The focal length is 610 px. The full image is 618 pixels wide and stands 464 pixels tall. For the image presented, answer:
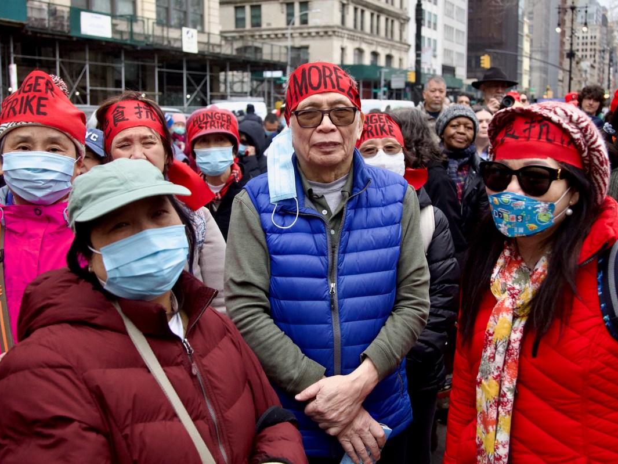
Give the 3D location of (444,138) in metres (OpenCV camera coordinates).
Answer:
(1.34, -0.92, 6.07)

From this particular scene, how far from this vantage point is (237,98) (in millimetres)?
34823

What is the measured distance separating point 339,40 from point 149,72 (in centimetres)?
3286

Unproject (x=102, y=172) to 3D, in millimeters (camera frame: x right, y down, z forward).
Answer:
(-673, -193, 1992)

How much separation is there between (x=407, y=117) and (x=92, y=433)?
4050mm

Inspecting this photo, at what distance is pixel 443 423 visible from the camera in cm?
567

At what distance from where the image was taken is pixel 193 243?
135 inches

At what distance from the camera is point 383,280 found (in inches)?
114

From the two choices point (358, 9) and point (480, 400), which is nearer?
point (480, 400)

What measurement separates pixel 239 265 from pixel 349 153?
30.0 inches

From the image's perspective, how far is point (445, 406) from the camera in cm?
558

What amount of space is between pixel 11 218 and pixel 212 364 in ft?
4.38

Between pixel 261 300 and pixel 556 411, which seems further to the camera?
pixel 261 300

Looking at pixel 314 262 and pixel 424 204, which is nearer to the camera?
pixel 314 262

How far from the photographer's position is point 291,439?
2236mm

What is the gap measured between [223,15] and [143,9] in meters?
36.4

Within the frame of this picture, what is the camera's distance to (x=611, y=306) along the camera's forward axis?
211 centimetres

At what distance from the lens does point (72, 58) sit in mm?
29067

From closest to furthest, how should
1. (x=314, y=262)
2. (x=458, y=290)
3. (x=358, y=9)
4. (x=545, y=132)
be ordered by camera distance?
1. (x=545, y=132)
2. (x=314, y=262)
3. (x=458, y=290)
4. (x=358, y=9)

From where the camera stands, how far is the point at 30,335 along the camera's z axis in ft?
6.05

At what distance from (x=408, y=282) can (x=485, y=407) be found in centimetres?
75

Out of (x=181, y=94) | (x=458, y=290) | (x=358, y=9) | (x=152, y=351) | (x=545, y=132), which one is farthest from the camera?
(x=358, y=9)

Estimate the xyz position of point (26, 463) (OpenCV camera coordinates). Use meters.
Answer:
(-0.76, 0.62, 1.65)
